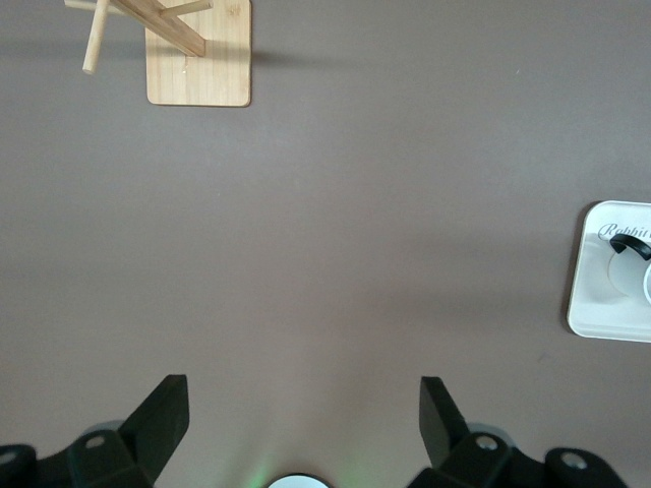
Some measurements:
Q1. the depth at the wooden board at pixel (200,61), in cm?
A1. about 60.1 cm

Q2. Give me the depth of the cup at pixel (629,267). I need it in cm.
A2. about 56.9 cm

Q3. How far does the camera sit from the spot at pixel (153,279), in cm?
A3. about 67.0 cm

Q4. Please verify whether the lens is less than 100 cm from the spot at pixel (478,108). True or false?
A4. true

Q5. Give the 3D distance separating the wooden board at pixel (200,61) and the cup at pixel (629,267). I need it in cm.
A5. about 70.9 cm

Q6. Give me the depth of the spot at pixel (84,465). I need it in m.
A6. about 0.095 m

